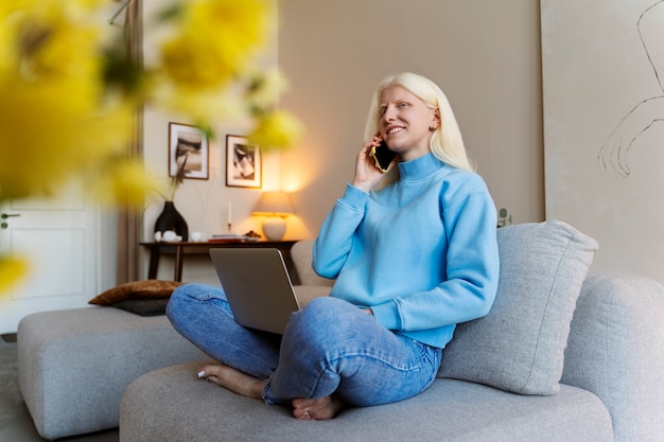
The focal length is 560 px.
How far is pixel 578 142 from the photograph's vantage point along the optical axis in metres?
2.74

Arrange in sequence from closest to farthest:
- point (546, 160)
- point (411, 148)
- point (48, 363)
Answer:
point (411, 148), point (48, 363), point (546, 160)

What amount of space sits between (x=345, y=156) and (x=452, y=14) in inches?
53.4

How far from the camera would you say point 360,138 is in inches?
166

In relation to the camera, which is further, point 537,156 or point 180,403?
point 537,156

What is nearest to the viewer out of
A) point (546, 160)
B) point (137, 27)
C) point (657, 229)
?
point (137, 27)

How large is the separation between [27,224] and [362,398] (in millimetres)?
4295

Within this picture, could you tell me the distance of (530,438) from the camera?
116 cm

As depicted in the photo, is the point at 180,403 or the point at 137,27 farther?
the point at 180,403

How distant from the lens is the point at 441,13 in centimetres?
353

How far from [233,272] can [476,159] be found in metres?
2.19

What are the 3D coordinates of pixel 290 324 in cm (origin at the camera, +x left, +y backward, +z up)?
(8, -112, -21)

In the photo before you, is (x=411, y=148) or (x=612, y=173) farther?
(x=612, y=173)

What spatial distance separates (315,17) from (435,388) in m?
3.95

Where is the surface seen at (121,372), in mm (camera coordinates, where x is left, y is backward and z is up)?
(814, -2174, -586)

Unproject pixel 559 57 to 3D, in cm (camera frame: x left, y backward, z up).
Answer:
(-115, -283, 82)

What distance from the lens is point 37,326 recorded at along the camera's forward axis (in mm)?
2369

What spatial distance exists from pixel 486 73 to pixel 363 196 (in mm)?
1911

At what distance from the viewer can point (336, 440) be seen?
105 cm

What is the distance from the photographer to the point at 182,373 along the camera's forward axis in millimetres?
1605

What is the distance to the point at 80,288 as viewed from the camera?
482cm

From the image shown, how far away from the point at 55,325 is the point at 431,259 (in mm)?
1686

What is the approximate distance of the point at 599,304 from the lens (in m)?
1.39
